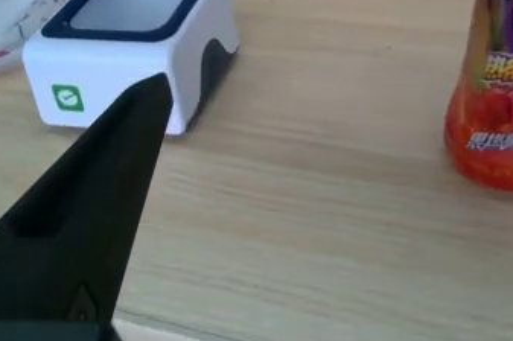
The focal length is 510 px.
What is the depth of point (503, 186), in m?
0.260
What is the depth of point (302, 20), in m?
0.447
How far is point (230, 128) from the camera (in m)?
0.327
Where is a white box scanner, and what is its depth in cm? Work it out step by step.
Position in the image: (145, 23)
Opposite edges: (25, 46), (236, 51)
Size in the image = sqrt((236 - 25)**2 + (51 - 46)**2) = 211 px
True size ~ 13.3 cm
Distance = focal length * true size / size in the image = 510 * 13.3 / 211 = 32.1 cm
